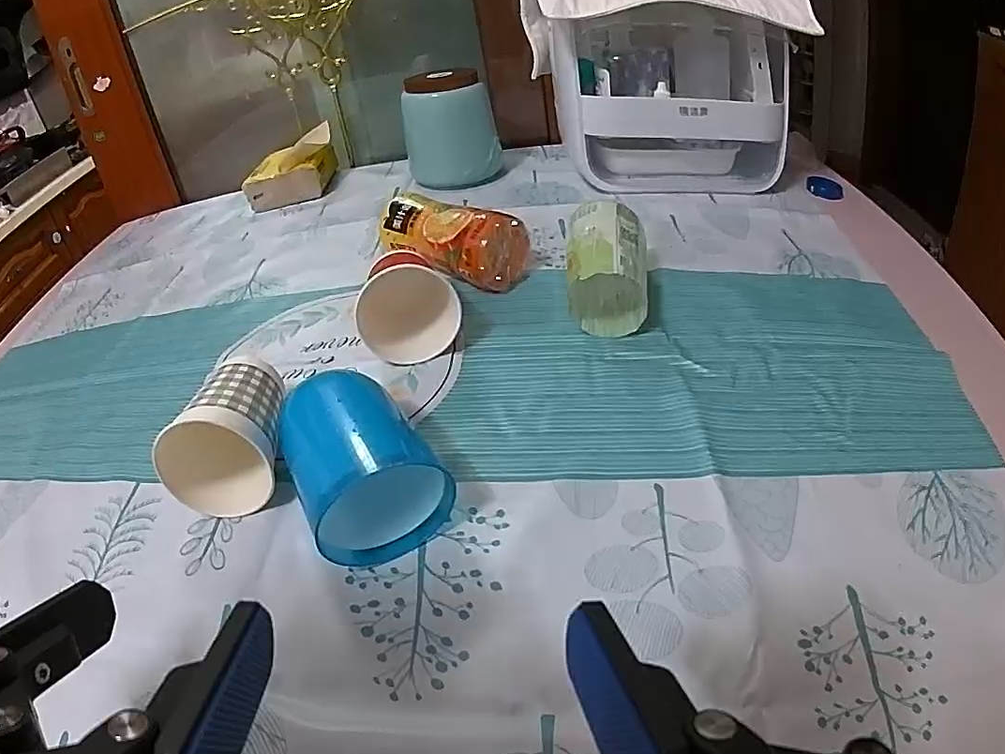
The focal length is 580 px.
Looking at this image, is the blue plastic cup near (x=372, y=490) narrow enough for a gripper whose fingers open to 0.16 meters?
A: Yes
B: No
A
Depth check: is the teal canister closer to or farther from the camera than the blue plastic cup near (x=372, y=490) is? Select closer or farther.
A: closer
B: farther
B
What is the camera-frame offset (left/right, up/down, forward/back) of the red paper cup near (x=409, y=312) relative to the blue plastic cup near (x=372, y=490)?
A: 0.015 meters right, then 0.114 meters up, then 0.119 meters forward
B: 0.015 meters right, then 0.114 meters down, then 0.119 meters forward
A
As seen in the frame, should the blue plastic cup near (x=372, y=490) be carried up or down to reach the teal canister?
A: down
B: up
B
